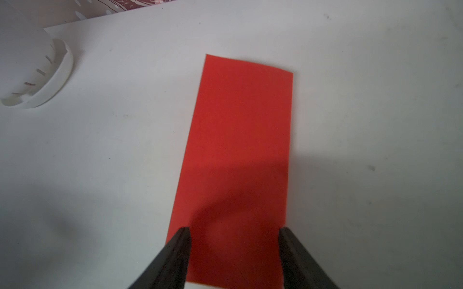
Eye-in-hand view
- To center the red paper sheet @ (230, 198) on the gripper's axis, what sideways and vertical motion is required? A rough figure will do.
- Left 0 centimeters / up 1 centimeter
